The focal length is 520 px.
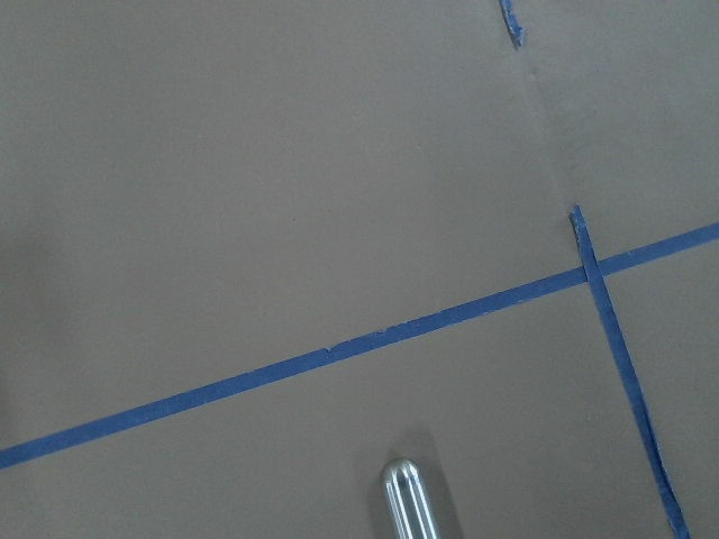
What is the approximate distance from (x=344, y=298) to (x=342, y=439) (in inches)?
3.18

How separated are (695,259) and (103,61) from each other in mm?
378

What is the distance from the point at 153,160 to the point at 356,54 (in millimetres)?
137

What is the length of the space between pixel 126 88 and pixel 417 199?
0.184 metres

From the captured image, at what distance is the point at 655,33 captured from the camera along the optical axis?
33.3 cm

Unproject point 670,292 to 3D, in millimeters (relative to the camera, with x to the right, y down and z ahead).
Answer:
(189, 12, 318)

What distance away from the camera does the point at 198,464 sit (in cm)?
29.2

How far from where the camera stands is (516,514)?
301 millimetres

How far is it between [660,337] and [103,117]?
0.356m

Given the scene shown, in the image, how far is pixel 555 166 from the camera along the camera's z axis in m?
0.321

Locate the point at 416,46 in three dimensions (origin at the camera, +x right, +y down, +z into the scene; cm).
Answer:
(3.5, -13.9, 32.2)

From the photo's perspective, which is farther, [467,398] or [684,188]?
[684,188]

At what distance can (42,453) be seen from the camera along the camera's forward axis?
288 millimetres

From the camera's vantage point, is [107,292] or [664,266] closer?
[107,292]

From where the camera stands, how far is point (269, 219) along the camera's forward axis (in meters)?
0.307

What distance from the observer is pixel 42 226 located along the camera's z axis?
0.298 metres

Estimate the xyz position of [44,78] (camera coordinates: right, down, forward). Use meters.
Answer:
(-0.186, -0.114, 0.306)

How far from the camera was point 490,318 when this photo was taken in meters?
0.310

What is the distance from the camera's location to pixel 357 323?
30.5 centimetres

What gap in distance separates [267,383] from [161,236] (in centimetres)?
10.5
